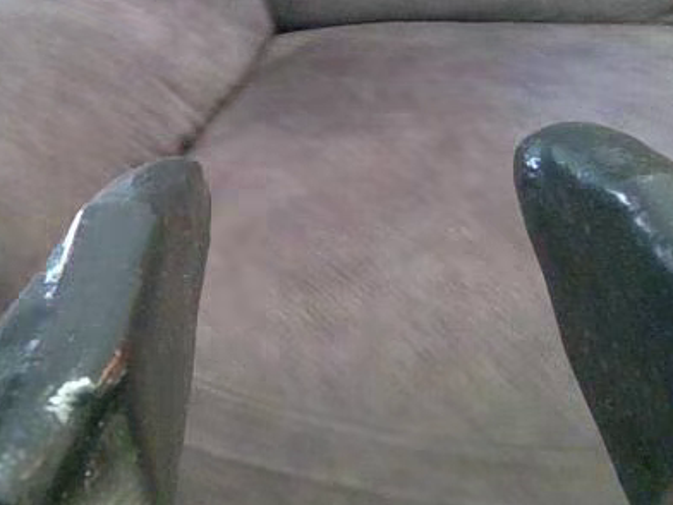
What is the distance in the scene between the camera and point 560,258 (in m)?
0.092

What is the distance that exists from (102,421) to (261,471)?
1.257 feet

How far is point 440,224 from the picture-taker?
0.441 m

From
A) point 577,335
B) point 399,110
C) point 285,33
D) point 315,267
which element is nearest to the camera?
point 577,335

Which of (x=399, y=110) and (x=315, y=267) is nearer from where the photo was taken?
(x=315, y=267)

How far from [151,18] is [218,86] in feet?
0.274

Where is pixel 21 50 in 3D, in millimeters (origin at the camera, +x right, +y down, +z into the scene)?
(-211, -135, 433)

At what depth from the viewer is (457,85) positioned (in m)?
0.575

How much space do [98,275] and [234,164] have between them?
448mm

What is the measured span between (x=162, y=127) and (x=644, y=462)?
0.463 meters

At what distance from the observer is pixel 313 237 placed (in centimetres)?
44.3

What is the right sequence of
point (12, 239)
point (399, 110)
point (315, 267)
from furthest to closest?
point (399, 110) → point (315, 267) → point (12, 239)

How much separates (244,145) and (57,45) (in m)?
0.155

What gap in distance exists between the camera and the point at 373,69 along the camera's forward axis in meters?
0.623

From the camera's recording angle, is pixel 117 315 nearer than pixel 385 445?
Yes

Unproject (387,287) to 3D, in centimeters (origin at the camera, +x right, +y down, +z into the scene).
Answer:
(2.9, 2.0, 41.8)

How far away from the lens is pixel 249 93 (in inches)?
23.87

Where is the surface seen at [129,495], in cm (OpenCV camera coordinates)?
(-1.9, 2.2, 6.3)

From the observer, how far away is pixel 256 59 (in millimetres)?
701

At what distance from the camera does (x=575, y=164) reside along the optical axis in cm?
8.5

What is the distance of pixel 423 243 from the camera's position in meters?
0.433

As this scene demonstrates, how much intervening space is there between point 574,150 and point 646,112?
491 mm

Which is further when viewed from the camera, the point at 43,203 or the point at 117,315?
the point at 43,203
